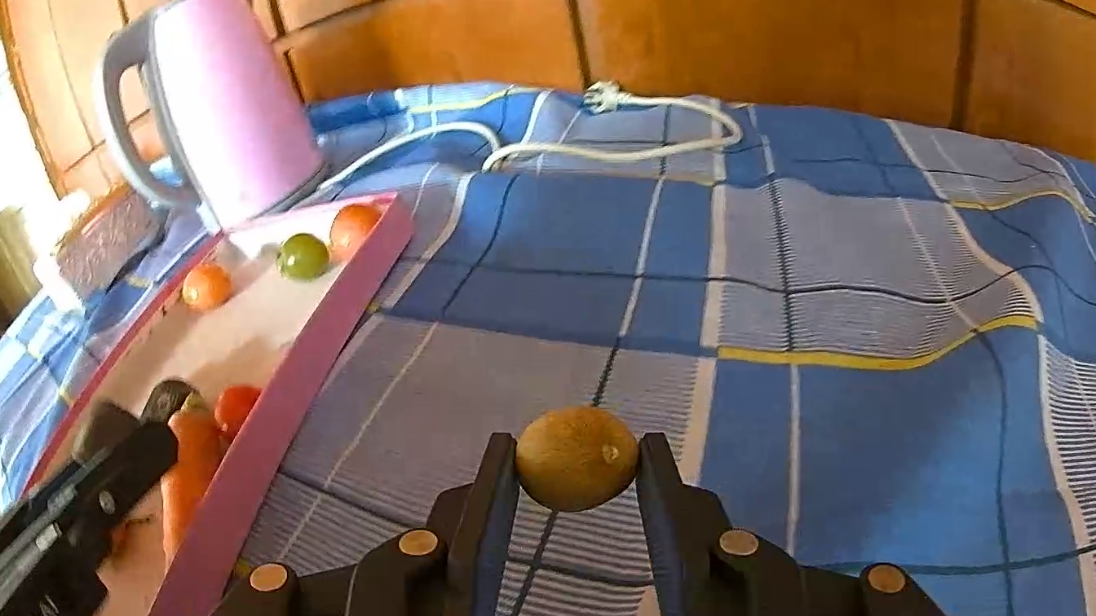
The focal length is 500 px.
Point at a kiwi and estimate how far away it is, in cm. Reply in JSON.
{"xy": [577, 468], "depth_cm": 10.5}
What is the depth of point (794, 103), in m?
0.423
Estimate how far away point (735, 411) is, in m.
0.187
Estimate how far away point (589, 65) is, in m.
0.460
